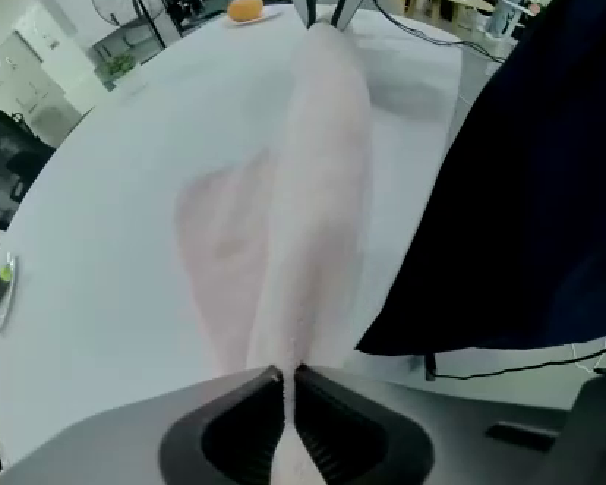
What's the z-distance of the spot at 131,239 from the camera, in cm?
18.2 centimeters from the camera.

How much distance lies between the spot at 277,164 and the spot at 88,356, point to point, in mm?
I'd say 257 millimeters.

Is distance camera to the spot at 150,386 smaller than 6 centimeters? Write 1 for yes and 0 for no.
0

